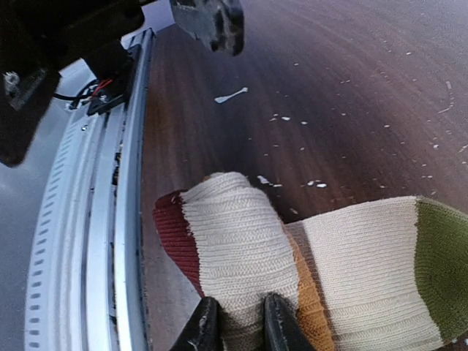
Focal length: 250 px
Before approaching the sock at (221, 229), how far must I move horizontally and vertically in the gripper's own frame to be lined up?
It's 0.3 inches left and 1.1 inches up.

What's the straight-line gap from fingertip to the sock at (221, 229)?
Estimated at 1.3 inches.

